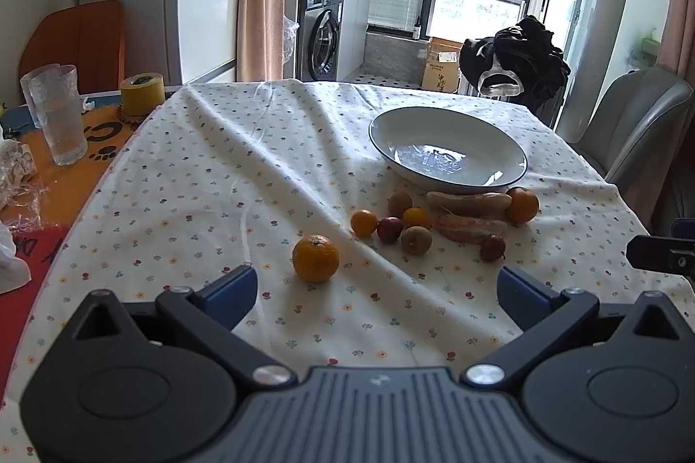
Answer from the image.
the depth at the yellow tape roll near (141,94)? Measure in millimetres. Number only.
497

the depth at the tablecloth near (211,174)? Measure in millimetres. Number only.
401

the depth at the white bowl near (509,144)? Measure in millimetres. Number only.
492

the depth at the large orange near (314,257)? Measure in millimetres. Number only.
286

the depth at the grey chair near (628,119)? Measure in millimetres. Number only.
1099

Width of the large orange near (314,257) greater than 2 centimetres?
yes

